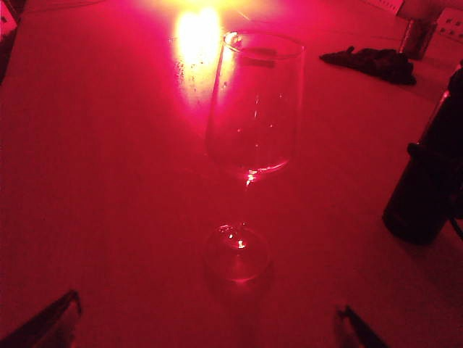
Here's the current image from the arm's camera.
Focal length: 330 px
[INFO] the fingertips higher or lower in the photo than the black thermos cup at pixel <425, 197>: lower
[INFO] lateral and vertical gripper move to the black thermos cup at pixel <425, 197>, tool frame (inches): 8.2 right, 4.5 down
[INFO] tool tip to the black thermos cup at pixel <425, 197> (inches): 13.3
